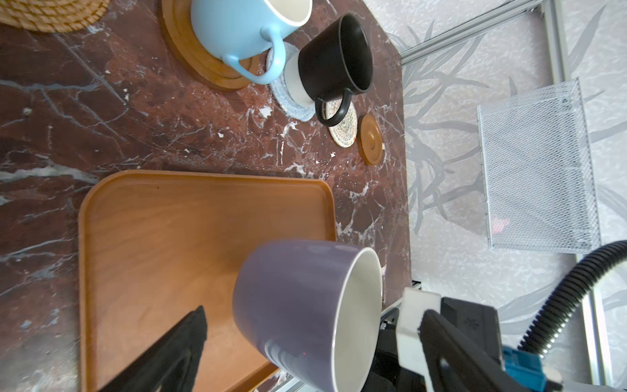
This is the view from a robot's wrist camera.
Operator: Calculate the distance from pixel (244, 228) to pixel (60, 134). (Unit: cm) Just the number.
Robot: 16.7
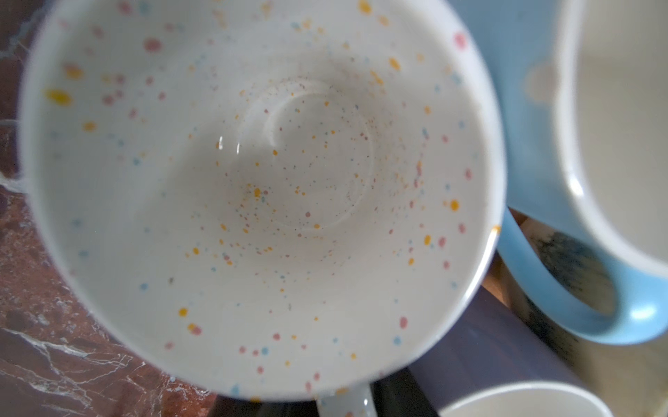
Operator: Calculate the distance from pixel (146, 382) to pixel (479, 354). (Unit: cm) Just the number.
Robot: 24.0
